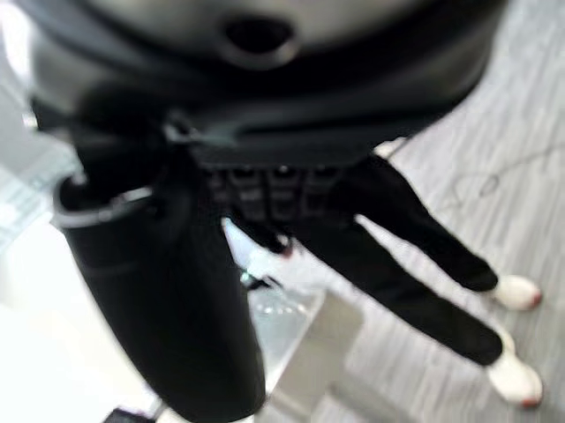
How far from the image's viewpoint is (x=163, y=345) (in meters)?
0.07

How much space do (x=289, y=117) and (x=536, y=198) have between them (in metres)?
1.24

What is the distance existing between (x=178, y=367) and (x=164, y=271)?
0.03m

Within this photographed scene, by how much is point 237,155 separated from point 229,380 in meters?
0.06

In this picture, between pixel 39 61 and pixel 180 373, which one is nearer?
pixel 39 61

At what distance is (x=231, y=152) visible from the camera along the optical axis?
0.220ft

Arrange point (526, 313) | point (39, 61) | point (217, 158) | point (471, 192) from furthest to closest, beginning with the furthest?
point (471, 192), point (526, 313), point (217, 158), point (39, 61)

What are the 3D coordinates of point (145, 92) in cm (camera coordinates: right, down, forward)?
(-2.3, -2.2, 4.5)

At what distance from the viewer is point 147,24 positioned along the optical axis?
39mm

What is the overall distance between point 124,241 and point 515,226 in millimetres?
1197

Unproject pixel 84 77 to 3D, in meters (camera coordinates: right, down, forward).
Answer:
(-0.033, -0.024, 0.044)

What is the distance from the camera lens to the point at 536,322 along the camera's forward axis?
2.419ft

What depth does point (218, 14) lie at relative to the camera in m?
0.04

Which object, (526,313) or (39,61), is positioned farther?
(526,313)

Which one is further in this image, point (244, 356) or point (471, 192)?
point (471, 192)

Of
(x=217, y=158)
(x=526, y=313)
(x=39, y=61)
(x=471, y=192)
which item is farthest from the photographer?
(x=471, y=192)

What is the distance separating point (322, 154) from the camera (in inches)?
2.64

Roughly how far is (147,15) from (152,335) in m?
0.06

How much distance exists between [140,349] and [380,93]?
0.08m

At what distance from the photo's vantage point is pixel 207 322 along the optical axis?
0.07 metres

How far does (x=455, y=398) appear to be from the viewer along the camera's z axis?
0.77 metres

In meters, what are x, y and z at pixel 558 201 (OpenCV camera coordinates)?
(0.917, -0.062, 0.868)

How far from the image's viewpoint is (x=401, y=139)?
0.07m
